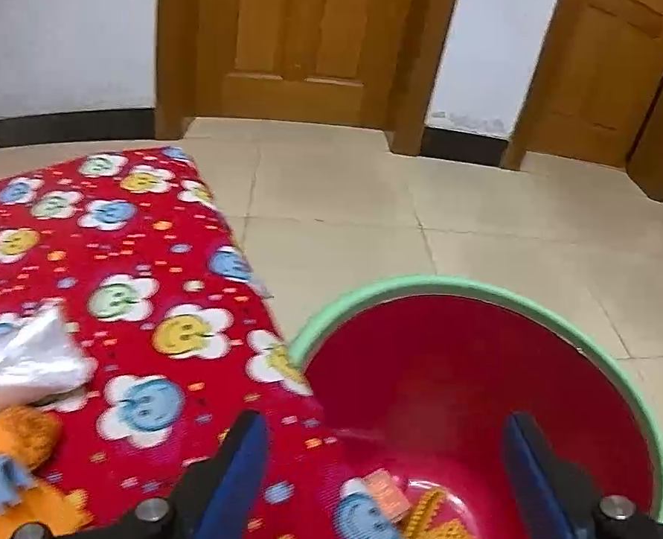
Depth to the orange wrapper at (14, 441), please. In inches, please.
The depth is 5.4 inches.
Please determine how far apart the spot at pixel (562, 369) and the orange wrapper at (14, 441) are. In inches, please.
The distance is about 13.2 inches.
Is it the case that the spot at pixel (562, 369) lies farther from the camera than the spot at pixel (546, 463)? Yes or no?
Yes.
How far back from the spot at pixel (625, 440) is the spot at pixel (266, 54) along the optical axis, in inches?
Roughly 53.6 inches farther from the camera.
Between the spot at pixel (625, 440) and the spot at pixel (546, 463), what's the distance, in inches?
They're about 8.8 inches apart.
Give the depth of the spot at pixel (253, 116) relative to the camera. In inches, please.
69.2 inches or so.
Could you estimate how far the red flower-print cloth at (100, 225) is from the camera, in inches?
It's 11.0 inches away.
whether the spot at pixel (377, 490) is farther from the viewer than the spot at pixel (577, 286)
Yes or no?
No.
